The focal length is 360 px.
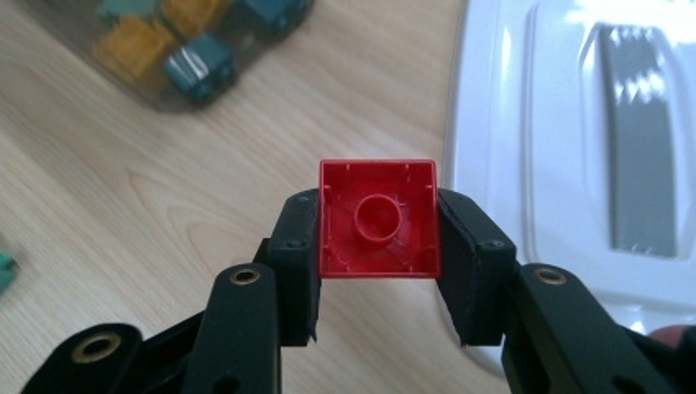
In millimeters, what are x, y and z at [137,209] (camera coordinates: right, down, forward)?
(-107, 6, 181)

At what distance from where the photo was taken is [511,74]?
0.189m

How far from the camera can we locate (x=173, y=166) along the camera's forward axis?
0.188 meters

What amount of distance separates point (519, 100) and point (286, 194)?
5.07 inches

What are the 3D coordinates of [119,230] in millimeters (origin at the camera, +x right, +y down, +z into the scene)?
(-114, 17, 177)

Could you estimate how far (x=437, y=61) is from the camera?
7.94 inches

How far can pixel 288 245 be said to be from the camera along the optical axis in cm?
7.4

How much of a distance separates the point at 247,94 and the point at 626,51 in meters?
0.204

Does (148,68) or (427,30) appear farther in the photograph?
(427,30)

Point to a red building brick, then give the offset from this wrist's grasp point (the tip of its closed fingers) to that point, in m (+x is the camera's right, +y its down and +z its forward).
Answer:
(378, 222), offset (0.000, 0.001, -0.014)

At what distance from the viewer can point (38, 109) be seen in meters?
0.203

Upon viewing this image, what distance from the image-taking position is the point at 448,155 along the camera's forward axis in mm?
176

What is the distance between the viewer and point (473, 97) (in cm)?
18.2

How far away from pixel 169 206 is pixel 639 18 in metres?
0.272

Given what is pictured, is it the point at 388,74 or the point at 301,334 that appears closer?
the point at 301,334

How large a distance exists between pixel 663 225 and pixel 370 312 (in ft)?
0.446

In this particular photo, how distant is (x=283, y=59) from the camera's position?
0.677ft

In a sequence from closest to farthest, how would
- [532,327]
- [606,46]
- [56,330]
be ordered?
[532,327], [56,330], [606,46]
